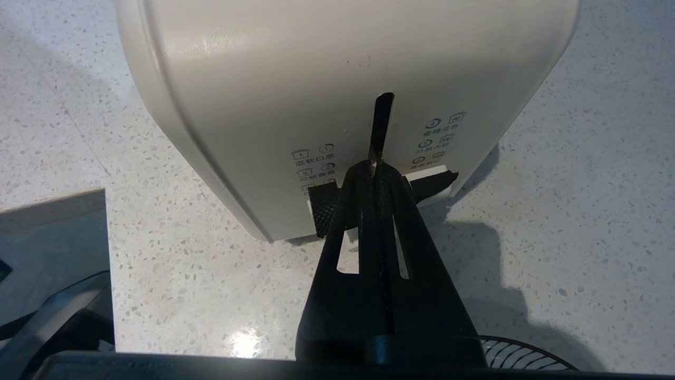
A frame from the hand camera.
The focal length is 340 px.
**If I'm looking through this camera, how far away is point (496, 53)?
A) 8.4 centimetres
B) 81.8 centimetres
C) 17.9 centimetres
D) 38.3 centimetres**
A

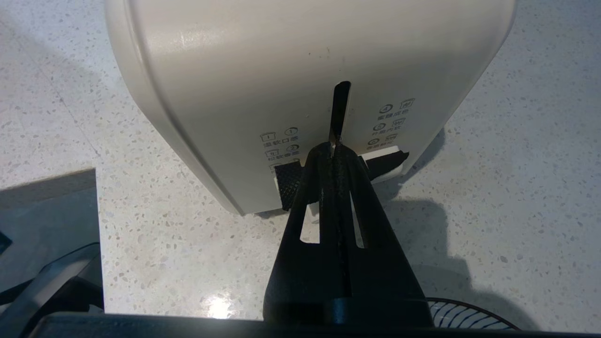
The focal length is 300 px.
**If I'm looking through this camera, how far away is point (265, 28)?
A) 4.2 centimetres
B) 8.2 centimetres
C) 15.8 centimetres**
B

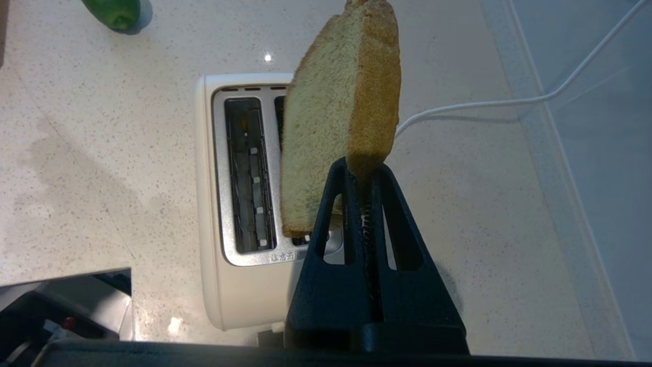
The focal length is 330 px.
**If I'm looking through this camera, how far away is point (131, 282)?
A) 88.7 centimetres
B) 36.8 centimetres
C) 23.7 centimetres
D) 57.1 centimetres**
B

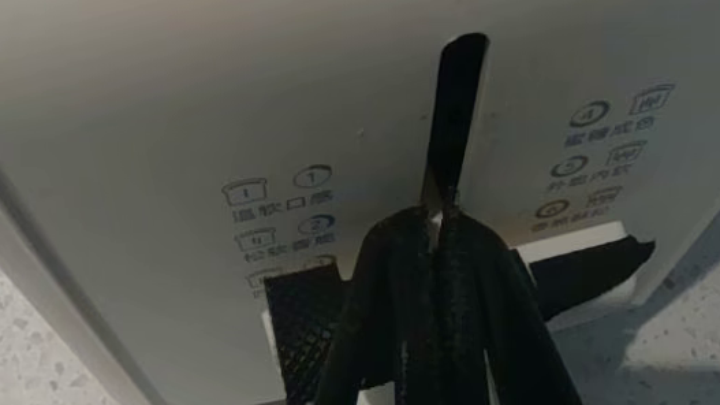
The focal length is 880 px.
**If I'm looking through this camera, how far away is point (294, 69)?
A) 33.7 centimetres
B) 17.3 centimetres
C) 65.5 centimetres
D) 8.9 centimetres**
D

